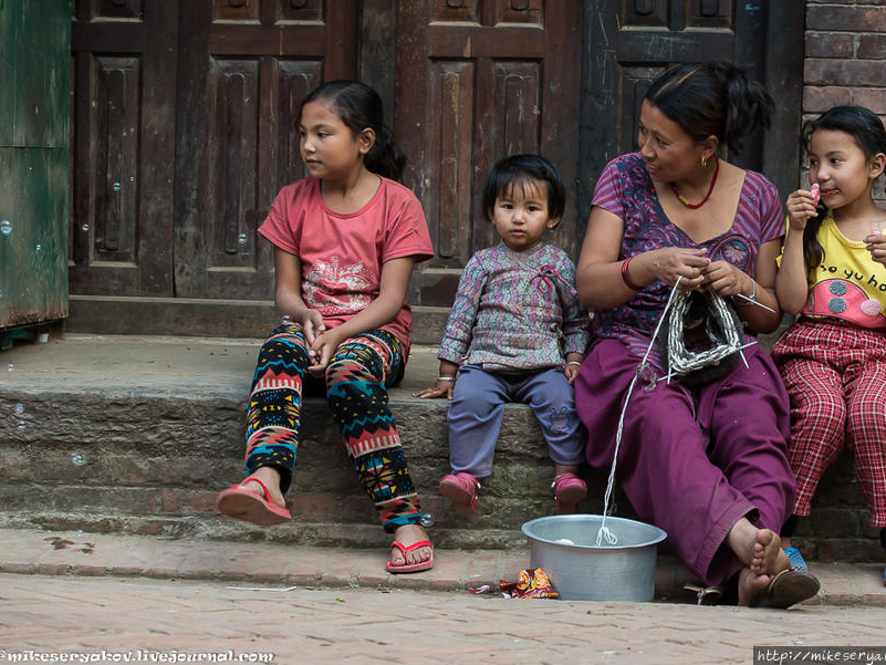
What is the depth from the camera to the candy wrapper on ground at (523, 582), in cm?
323.2
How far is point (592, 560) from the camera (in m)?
3.15
